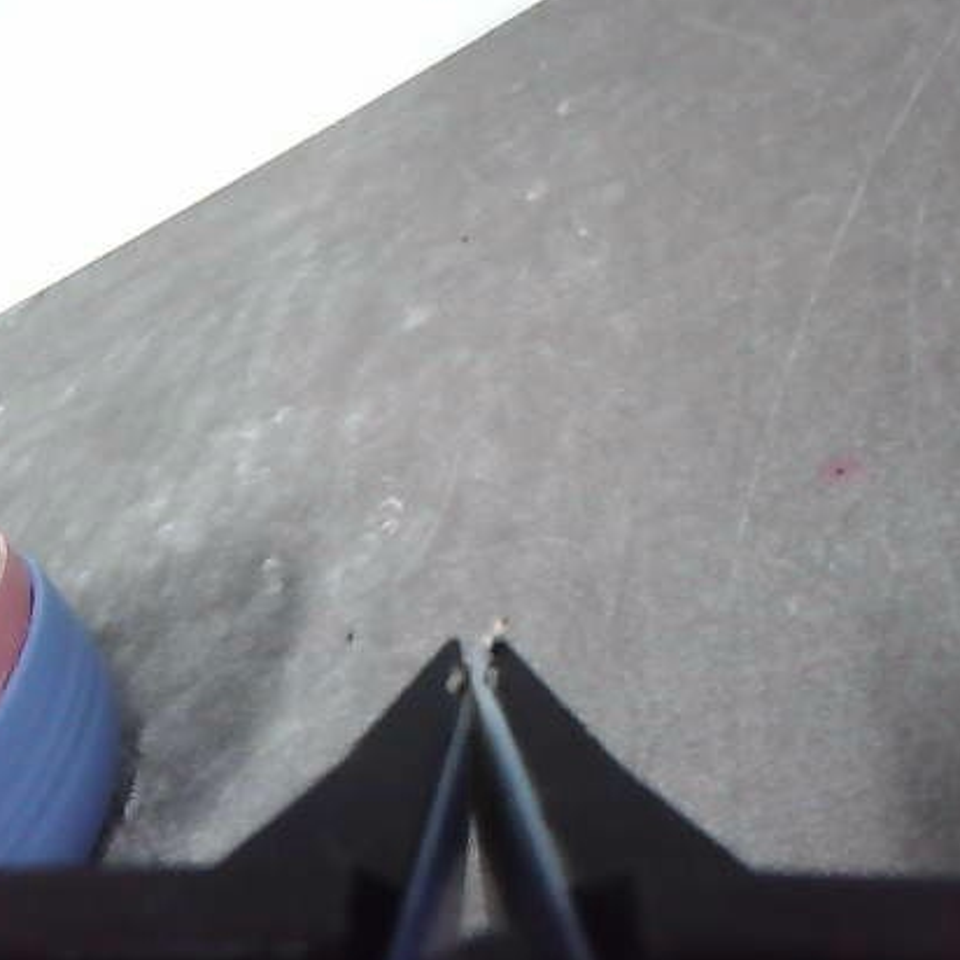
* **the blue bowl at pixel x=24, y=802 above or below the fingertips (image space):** Below
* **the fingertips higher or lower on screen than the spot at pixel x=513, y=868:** Higher
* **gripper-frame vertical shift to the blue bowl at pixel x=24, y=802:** Down: 0.115 meters
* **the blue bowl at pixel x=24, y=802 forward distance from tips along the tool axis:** 0.116 meters
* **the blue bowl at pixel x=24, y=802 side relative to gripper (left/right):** Left
